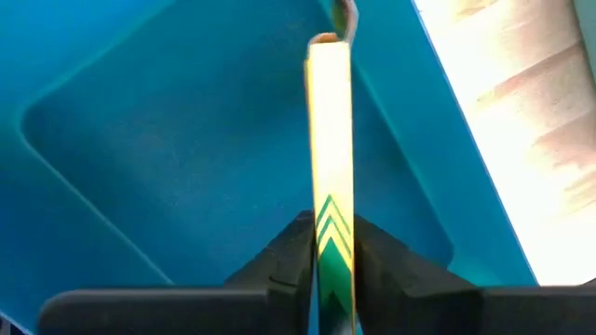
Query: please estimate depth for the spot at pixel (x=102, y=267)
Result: approximately 153 mm
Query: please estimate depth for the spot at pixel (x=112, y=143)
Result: approximately 163 mm
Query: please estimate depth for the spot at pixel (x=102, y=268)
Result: approximately 153 mm
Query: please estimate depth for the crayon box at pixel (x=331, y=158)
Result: approximately 75 mm
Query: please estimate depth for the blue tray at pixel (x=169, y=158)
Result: approximately 169 mm
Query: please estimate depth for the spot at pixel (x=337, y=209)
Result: approximately 76 mm
